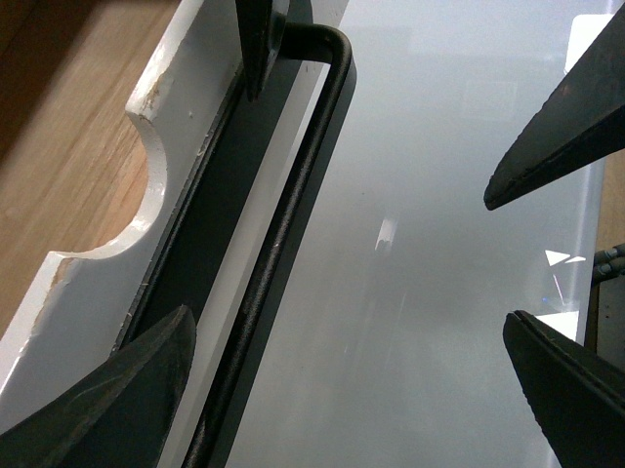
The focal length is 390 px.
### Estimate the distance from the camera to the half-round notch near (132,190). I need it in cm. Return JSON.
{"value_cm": 18.3}

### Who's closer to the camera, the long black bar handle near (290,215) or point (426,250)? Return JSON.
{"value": "long black bar handle near (290,215)"}

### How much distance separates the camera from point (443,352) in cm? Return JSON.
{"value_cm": 24.5}

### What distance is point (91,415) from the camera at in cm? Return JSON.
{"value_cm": 6.3}

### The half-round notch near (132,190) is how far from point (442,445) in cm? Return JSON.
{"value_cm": 22.0}

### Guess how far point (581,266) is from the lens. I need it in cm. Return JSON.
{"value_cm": 24.2}

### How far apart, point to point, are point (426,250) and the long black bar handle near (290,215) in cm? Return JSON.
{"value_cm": 18.3}

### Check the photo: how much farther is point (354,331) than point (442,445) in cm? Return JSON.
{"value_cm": 4.0}

